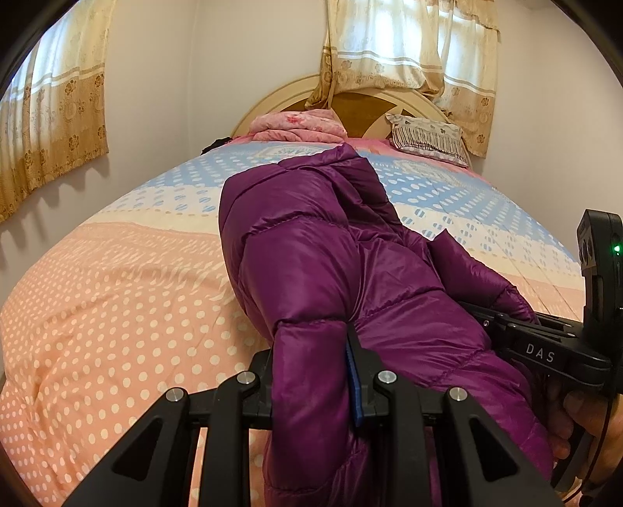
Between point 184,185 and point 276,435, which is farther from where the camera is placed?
point 184,185

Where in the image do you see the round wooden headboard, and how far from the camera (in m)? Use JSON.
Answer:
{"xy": [358, 105], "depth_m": 1.440}

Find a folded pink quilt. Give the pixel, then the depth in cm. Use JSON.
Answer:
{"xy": [300, 127], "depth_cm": 120.2}

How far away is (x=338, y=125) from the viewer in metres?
1.258

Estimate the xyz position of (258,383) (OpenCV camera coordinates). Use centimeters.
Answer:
(-1.9, 4.0, 7.5)

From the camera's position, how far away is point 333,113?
1464mm

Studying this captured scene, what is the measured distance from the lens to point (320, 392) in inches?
3.04

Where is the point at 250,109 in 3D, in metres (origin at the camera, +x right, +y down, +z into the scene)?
(-0.500, -1.252, 1.552)

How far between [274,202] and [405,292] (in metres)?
0.098

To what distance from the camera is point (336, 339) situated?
0.096 meters

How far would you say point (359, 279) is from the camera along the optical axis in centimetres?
13.7

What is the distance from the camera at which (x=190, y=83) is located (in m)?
1.438

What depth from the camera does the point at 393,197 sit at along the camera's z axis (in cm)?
57.0

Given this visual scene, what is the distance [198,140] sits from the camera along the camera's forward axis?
5.780ft

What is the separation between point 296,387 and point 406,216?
1.574 ft

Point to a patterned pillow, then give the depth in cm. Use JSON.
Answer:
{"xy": [428, 137], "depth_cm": 130.9}

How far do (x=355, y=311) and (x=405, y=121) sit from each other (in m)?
1.720

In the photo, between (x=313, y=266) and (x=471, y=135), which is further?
(x=471, y=135)

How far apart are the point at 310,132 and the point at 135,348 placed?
4.412 ft

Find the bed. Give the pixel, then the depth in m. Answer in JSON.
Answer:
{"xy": [117, 296], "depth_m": 0.228}

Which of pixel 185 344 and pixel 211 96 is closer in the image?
pixel 185 344

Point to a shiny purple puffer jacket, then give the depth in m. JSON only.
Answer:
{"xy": [323, 257], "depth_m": 0.116}
